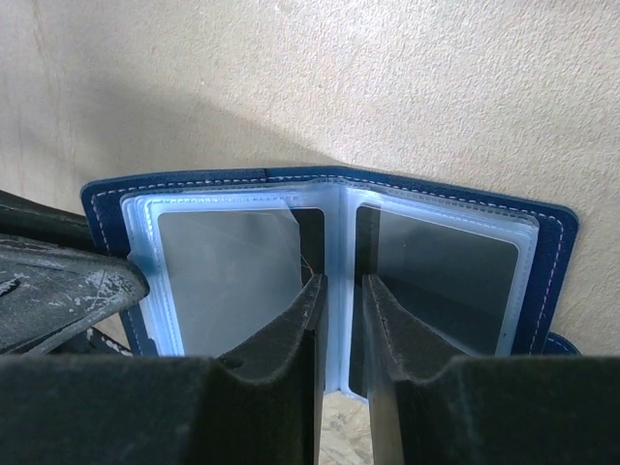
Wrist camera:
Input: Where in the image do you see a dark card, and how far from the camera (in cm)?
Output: <435, 281>, 13.6 centimetres
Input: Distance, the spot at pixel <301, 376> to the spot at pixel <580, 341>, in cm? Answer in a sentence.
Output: From the spot at pixel <301, 376> to the spot at pixel <580, 341> it is 9.5 centimetres.
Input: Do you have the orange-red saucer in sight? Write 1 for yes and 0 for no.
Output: 0
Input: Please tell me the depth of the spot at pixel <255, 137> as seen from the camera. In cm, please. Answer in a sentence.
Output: The scene depth at the spot at pixel <255, 137> is 16.1 centimetres.
